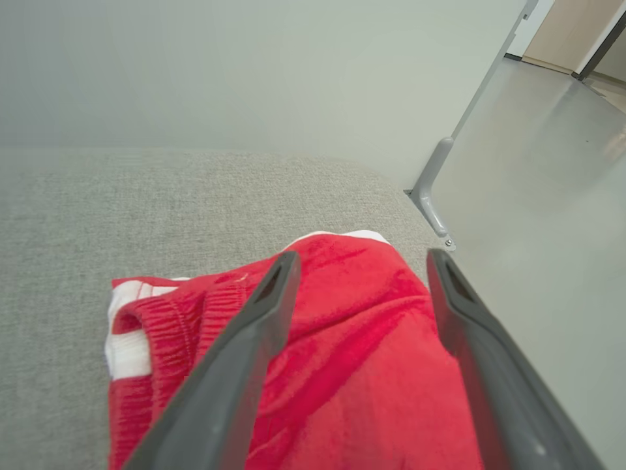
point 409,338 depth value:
15.7 cm
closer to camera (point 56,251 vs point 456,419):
point 456,419
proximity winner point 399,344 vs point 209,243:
point 399,344
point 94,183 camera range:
22.5 cm
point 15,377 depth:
14.1 cm
